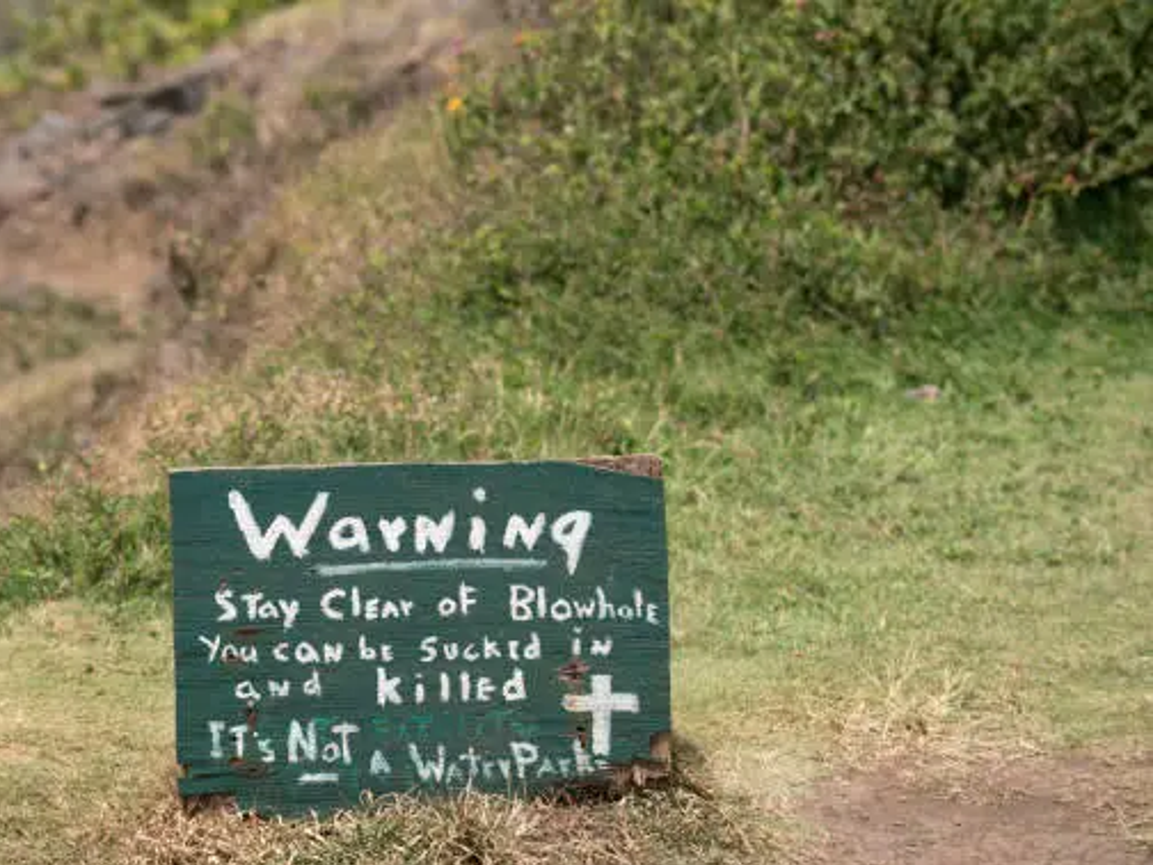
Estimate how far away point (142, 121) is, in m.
13.508
